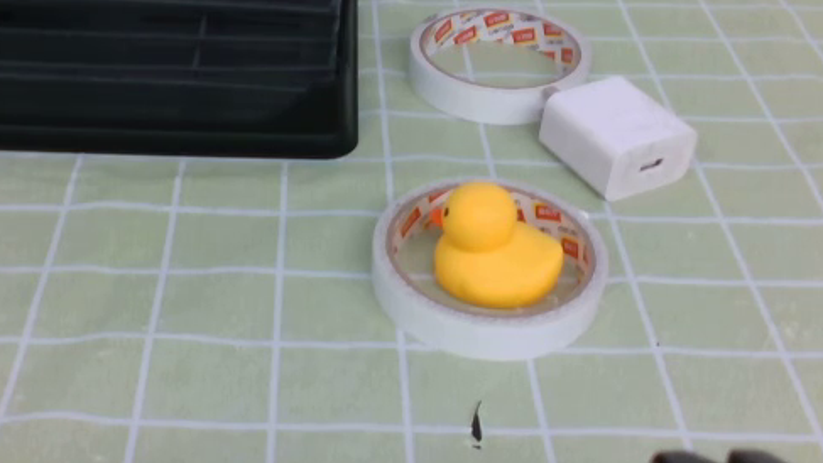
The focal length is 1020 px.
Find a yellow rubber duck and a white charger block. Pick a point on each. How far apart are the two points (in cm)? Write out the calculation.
Yellow rubber duck: at (495, 245), depth ≈ 40.7 cm
White charger block: at (617, 136), depth ≈ 45.7 cm
Gap in the image plane ≈ 8.0 cm
Depth gap = 45.7 - 40.7 = 5.0 cm
Straight-line distance = √(gap in the image plane² + depth gap²) = √(8.0² + 5.0²) = 9.4 cm
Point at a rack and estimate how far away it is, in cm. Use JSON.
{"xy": [78, 9], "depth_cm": 52.8}
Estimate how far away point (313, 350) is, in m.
0.396
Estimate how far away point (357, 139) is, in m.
0.502
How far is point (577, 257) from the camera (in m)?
0.422
